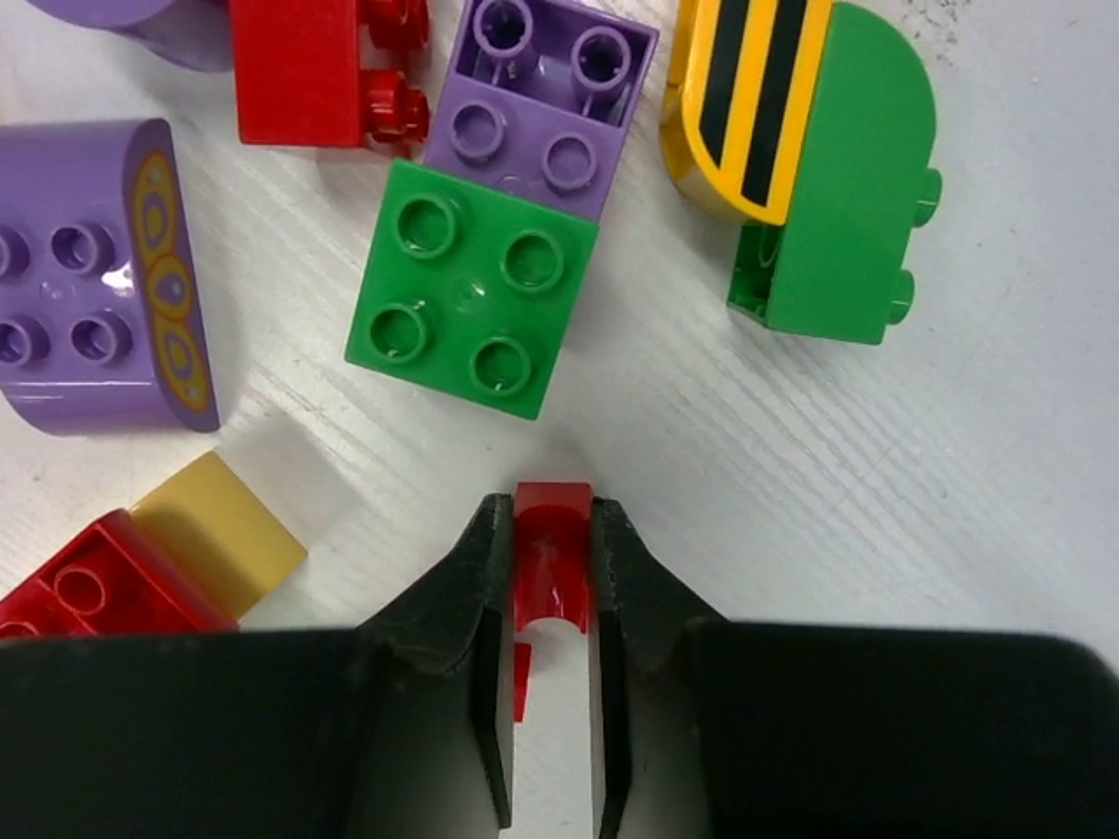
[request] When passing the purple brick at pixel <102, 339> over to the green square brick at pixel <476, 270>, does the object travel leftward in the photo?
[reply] no
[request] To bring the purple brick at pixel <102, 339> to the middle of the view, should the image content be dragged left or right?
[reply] right
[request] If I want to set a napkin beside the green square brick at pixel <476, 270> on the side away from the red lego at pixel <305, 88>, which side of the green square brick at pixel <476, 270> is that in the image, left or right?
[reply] right
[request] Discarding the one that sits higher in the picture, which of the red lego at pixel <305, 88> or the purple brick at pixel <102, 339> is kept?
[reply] the purple brick
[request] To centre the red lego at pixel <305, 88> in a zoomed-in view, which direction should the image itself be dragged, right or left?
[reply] right
